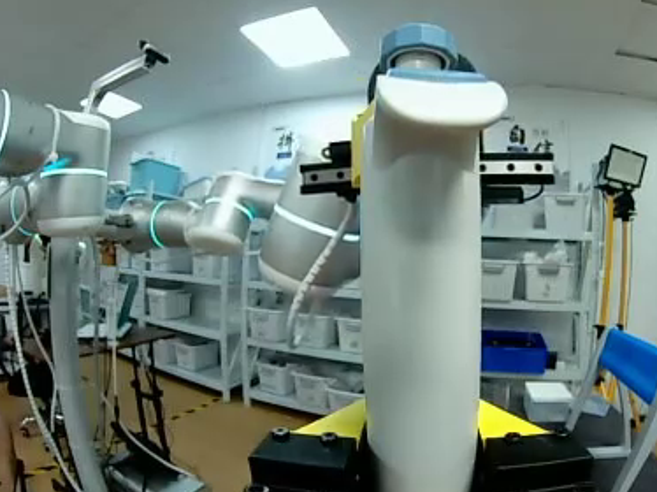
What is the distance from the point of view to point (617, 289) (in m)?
2.000

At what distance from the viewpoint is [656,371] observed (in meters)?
0.289

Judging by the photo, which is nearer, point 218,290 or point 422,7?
point 422,7

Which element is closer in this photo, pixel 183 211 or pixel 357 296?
pixel 183 211

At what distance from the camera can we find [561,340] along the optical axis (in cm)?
218.3

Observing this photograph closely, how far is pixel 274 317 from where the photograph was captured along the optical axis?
2.563 meters

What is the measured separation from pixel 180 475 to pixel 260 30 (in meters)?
2.480

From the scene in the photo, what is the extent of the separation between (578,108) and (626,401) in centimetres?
265.1

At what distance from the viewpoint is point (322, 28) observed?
2.145 meters

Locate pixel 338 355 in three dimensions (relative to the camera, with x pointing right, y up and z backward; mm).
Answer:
(46, -710, -2352)

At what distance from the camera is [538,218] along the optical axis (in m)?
1.977

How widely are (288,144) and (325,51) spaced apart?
3.418ft

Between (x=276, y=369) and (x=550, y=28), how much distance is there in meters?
2.967

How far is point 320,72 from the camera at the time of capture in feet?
9.267

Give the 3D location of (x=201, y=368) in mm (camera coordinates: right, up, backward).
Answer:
(-1195, -1049, -3087)

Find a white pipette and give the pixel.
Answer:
[420,385]

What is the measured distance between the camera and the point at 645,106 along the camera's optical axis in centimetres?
200.0

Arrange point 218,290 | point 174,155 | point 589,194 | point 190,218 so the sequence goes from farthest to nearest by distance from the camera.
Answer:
point 174,155 > point 218,290 > point 589,194 > point 190,218
